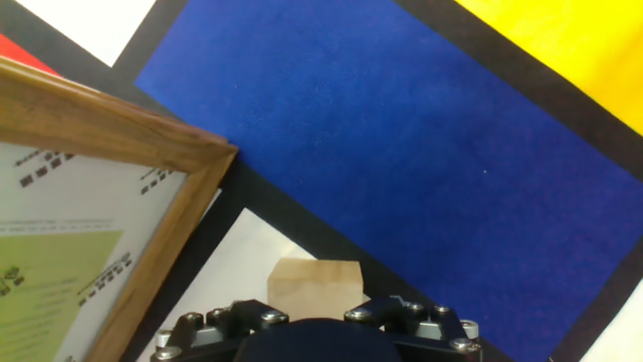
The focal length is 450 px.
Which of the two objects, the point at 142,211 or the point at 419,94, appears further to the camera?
the point at 419,94

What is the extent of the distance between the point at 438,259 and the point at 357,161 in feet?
0.309

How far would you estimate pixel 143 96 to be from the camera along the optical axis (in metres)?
0.338

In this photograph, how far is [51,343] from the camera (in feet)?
0.901

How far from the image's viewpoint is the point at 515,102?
12.95 inches

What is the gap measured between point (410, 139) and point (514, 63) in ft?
0.300

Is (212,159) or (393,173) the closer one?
(212,159)

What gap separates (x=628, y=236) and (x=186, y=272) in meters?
0.326

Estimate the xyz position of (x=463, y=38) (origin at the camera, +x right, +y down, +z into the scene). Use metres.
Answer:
(0.100, -0.099, 0.328)

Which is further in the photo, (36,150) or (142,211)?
(142,211)

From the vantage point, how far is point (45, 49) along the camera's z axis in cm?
33.9

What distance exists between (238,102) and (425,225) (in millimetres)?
166

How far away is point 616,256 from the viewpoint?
0.331m

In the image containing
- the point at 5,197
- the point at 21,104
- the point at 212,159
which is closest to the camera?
the point at 21,104

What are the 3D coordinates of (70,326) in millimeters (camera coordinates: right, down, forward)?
(-158, 93, 284)

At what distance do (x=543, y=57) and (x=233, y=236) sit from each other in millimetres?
260

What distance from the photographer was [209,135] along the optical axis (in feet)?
1.006

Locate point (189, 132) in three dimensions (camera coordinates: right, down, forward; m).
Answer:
(-0.081, -0.027, 0.272)

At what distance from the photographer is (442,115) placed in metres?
0.331

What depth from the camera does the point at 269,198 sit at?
1.110 feet

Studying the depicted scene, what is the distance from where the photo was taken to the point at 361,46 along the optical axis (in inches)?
13.04

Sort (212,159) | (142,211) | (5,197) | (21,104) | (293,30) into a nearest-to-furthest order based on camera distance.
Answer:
(21,104)
(5,197)
(142,211)
(212,159)
(293,30)

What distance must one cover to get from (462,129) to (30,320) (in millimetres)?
295
